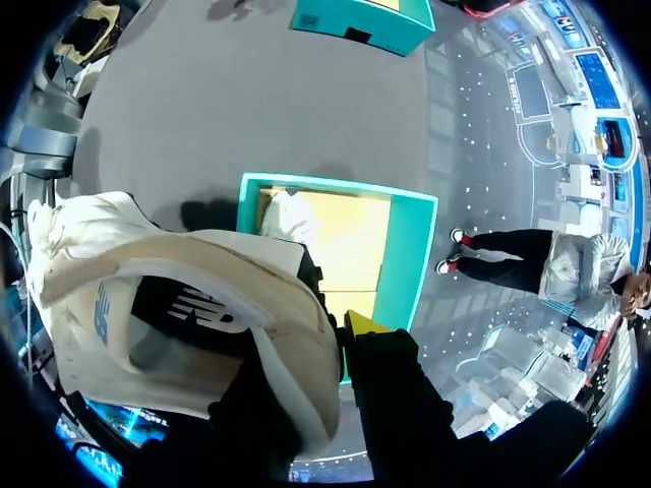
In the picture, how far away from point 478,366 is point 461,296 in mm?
1630

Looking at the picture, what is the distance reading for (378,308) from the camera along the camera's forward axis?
45.7 centimetres

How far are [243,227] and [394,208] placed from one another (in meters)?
0.299

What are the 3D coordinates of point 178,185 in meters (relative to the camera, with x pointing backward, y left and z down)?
(-0.350, 0.306, -0.098)

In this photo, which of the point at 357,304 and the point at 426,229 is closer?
the point at 426,229

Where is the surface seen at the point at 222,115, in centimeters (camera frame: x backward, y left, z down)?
(-34.6, 21.6, -23.9)

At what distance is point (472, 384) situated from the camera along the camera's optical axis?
2.001 meters

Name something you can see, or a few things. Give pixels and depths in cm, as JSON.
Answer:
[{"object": "open box", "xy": [409, 264], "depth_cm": 37.2}]

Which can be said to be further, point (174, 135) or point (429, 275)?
point (429, 275)

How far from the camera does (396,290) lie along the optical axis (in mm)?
403

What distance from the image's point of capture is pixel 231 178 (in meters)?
0.376

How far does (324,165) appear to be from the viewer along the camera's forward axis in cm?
41.3

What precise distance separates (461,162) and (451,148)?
5.55 inches

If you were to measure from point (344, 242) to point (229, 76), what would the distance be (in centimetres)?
44.0

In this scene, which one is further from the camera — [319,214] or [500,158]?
[500,158]

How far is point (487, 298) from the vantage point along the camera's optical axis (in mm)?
1757

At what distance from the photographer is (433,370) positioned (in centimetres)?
177.6

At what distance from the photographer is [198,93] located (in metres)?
0.321
